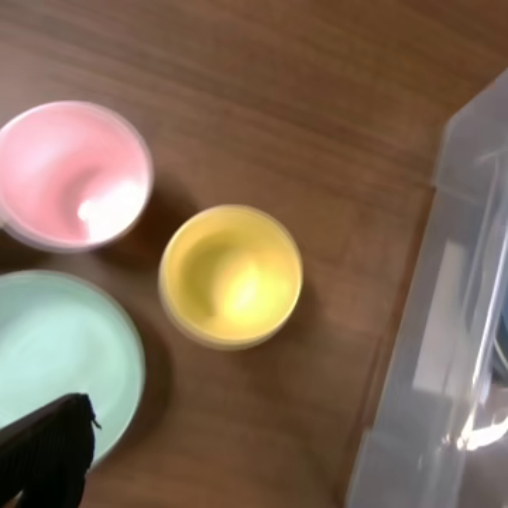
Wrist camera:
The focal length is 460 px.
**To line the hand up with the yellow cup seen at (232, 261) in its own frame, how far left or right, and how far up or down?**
The gripper should go 6.0cm to the left and 7.9cm down.

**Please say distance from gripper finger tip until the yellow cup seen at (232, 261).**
roughly 24.7cm

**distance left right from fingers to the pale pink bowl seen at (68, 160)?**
About 15.7cm to the left.

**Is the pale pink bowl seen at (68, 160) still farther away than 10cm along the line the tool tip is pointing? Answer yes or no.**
yes

